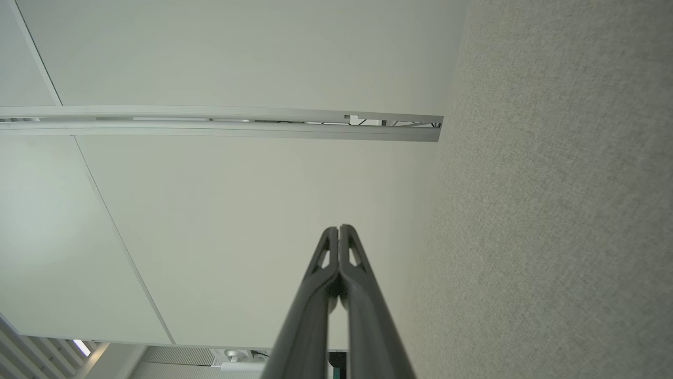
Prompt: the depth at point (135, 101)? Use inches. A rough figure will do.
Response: Approximately 23 in.

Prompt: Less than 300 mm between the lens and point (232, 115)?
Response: No

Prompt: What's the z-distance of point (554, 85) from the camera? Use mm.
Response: 163 mm, roughly.

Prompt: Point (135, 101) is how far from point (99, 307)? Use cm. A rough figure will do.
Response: Close to 79 cm.

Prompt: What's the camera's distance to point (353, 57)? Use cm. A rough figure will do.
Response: Depth: 55 cm.

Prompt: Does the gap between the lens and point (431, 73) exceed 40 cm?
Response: Yes

